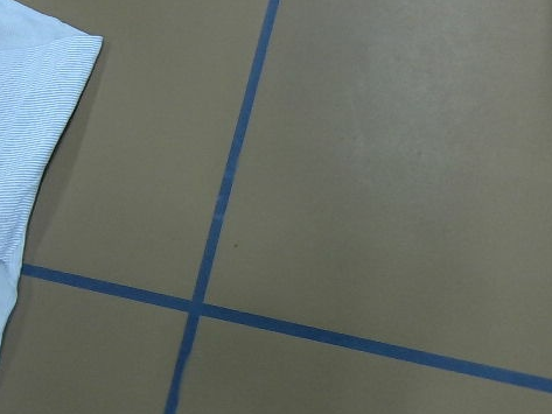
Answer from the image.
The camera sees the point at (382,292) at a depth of 43.1 cm.
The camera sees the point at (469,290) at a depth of 42.4 cm.
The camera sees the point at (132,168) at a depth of 47.9 cm.
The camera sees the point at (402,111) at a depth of 46.6 cm.
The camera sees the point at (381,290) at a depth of 43.1 cm.
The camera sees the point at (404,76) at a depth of 47.3 cm.
